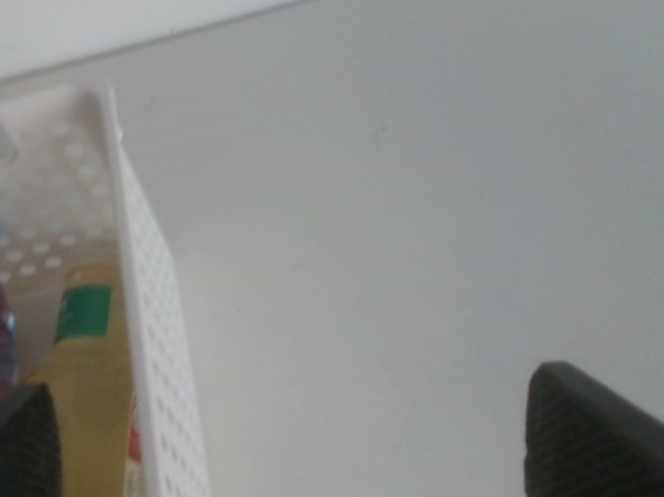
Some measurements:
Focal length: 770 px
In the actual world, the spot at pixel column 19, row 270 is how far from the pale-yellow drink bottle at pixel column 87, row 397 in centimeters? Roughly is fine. 12 centimetres
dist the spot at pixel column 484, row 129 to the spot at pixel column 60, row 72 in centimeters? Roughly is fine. 29 centimetres
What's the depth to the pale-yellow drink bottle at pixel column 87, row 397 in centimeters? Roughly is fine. 33 centimetres
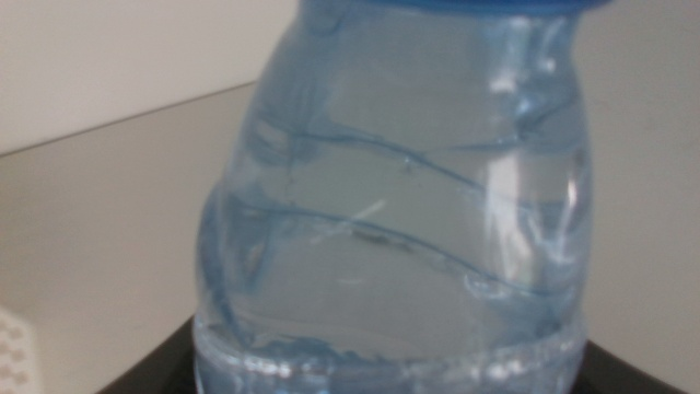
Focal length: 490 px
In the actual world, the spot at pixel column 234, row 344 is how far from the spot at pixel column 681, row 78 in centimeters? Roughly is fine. 45 centimetres
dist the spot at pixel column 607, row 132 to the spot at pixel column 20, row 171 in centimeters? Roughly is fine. 48 centimetres
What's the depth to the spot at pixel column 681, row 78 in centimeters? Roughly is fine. 42 centimetres
